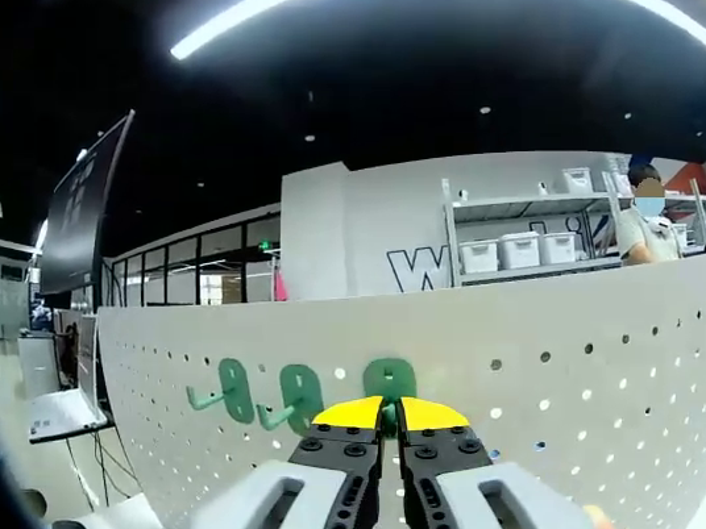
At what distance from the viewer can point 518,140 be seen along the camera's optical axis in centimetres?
233.3

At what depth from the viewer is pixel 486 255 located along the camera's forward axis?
1851 millimetres

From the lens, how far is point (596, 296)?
0.097 meters

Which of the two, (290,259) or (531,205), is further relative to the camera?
(290,259)

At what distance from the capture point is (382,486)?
119 mm

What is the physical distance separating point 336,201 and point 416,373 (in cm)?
274.4

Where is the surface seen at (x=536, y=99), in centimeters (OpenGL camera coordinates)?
(156.9, 149.7, -174.5)

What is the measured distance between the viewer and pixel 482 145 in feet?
8.242

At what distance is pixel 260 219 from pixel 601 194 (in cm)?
411.6

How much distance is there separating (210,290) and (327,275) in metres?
2.431

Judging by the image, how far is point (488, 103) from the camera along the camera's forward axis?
1.934 meters

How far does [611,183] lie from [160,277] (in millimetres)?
6774

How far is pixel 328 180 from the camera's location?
284.5 cm

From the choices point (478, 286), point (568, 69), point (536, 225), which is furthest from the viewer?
point (536, 225)

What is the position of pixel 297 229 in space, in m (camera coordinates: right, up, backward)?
(-0.587, 0.362, -2.859)

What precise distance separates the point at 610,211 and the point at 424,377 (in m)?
3.265

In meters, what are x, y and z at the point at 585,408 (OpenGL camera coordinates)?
(0.116, -0.075, -0.091)

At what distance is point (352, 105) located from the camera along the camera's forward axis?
210.0cm

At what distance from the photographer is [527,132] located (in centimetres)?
219.7

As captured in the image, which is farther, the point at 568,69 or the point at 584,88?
the point at 584,88

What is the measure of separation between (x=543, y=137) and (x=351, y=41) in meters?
2.172

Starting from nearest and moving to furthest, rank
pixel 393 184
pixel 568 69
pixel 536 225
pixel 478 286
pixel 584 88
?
pixel 478 286 → pixel 568 69 → pixel 584 88 → pixel 536 225 → pixel 393 184

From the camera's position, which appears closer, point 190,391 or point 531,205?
point 190,391
